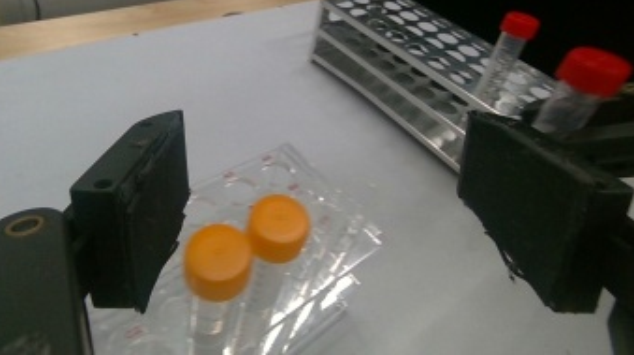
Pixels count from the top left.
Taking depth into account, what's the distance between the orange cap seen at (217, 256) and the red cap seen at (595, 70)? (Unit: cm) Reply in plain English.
Estimated: 15.2cm.

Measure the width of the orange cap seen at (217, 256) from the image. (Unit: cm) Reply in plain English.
I'd say 1.9cm.

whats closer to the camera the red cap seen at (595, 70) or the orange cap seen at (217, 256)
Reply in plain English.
The orange cap is nearer the lens.

